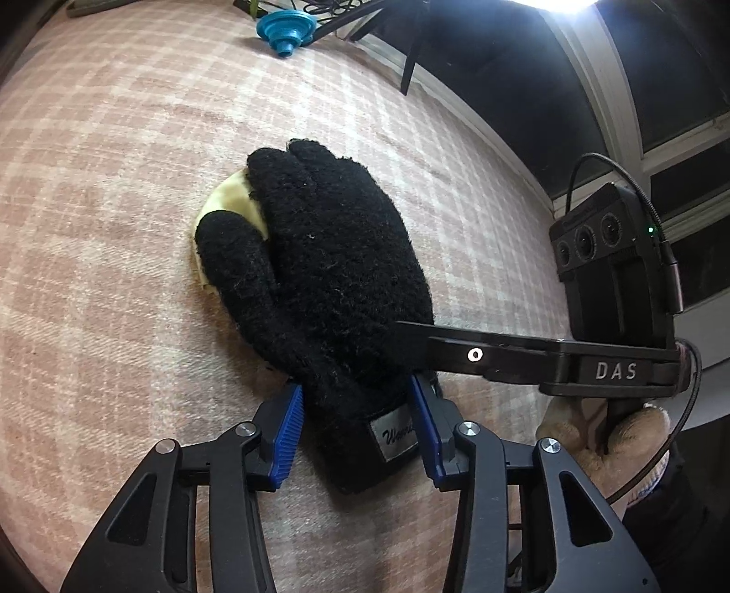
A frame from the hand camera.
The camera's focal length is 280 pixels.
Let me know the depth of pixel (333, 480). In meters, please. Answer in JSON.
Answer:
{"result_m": 0.114}
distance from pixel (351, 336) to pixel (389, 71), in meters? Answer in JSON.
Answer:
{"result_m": 0.473}
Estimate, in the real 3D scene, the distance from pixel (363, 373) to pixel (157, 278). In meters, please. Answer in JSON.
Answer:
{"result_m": 0.100}
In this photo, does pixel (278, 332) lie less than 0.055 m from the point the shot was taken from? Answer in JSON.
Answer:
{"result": false}
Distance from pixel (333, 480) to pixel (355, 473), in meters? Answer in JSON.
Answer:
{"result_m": 0.015}
